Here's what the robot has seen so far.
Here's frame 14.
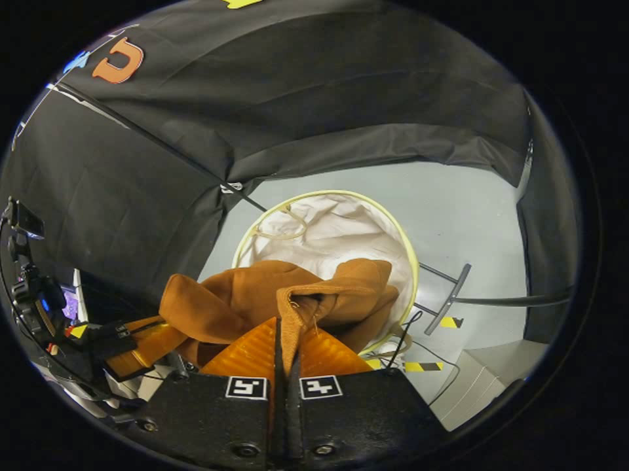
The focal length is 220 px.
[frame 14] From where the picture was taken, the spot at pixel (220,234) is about 135.2 cm away.
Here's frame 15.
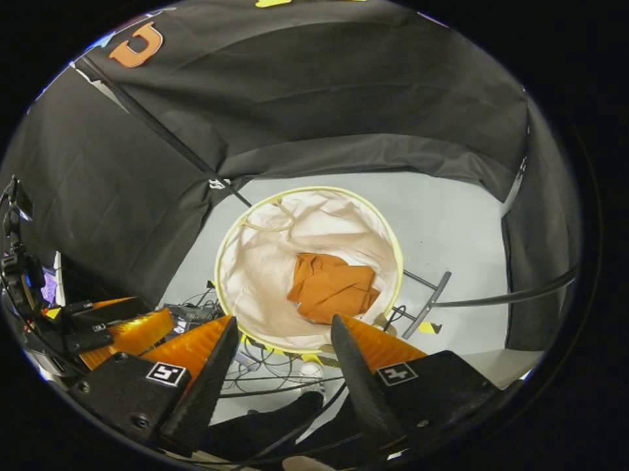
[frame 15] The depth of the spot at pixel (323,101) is 60.7 cm.
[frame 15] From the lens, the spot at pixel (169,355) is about 7.9 cm away.
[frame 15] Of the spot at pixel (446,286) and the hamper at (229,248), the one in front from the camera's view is the hamper at (229,248).
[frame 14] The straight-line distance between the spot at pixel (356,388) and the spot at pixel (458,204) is 82.1 cm.
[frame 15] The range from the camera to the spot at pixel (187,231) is 125.6 cm.
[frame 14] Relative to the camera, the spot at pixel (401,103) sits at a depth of 55.9 cm.
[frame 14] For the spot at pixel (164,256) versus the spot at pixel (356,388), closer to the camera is the spot at pixel (356,388).
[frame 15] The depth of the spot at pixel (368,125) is 69.4 cm.
